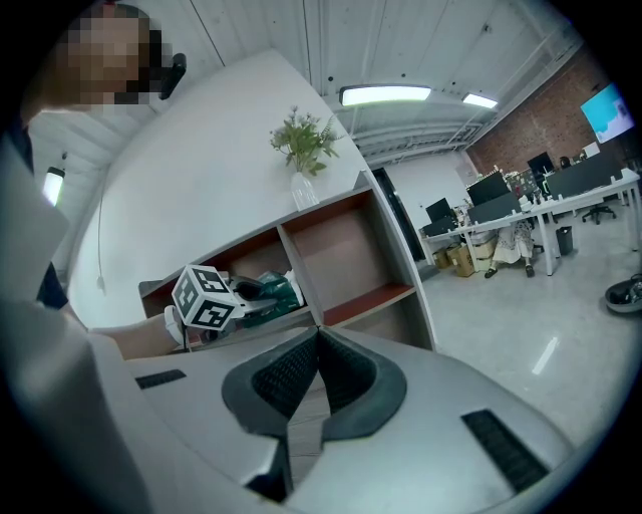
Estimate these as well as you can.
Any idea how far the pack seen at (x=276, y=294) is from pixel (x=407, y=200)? About 3877 millimetres.
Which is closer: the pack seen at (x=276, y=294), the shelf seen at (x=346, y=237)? The pack.
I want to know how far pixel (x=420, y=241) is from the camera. About 3110 millimetres.
